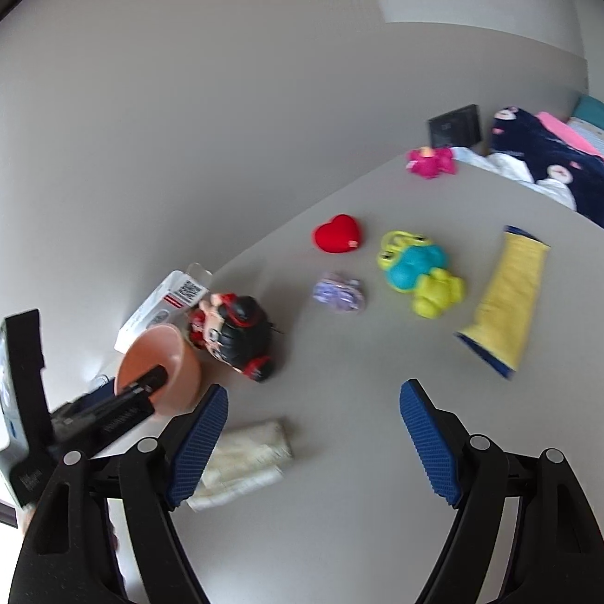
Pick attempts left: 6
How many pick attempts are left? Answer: There are 6 pick attempts left.
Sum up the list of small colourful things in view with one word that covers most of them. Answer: Toys
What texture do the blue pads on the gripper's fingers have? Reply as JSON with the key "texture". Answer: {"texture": "ridged"}
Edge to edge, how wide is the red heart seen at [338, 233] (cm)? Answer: 4.9 centimeters
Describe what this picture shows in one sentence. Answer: A gripper with two black fingers is over a grey surface holding small toys, a red heart, a yellow pouch and a peach-coloured bowl.
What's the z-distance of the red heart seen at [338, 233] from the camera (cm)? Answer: 27.0 centimeters
